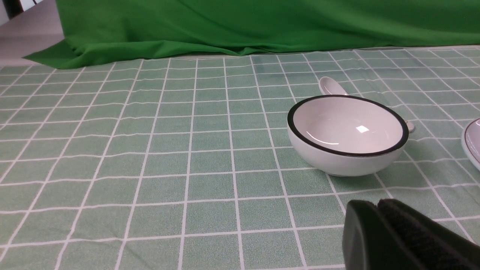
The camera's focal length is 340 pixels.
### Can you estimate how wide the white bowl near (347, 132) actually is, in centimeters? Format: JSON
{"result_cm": 11.1}

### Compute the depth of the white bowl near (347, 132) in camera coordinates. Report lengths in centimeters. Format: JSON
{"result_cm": 36.3}

